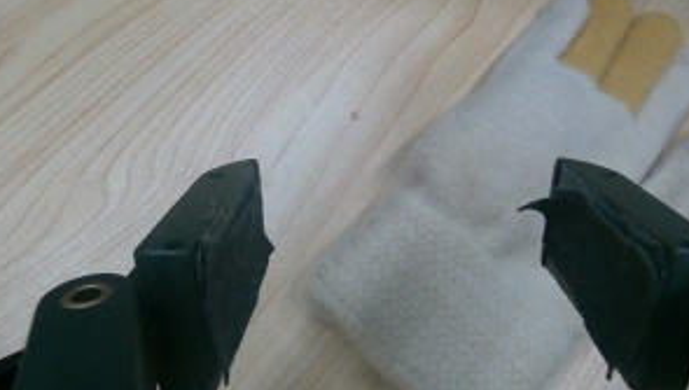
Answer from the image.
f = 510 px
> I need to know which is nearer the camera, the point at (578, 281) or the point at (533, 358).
The point at (578, 281)
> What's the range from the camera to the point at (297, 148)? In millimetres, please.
Approx. 193 millimeters
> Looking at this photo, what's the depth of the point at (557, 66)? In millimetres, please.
Approx. 188 millimeters
